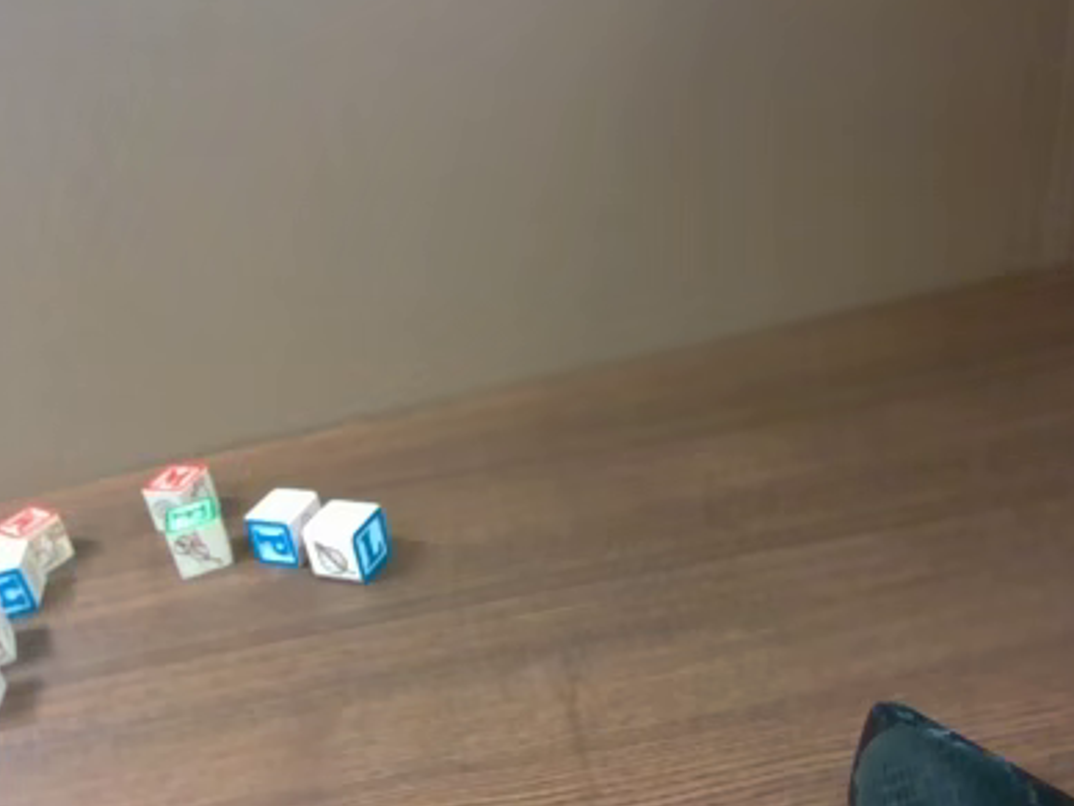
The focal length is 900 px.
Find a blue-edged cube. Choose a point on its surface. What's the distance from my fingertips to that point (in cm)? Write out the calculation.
Where the fingertips would meet: at (420, 745), depth ≈ 9.5 cm
Blue-edged cube: at (280, 517), depth ≈ 47.7 cm
Ahead = object depth - fingertip depth = 47.7 - 9.5 = 38.2 cm
Right of the fingertips ≈ -7.5 cm
Down from the fingertips ≈ 1.9 cm
Total distance = sqrt(ahead^2 + right^2 + down^2) = sqrt(38.2^2 + (-7.5)^2 + 1.9^2) = 39.0 cm
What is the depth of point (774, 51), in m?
0.561
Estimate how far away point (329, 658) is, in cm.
40.8
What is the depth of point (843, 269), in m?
0.626
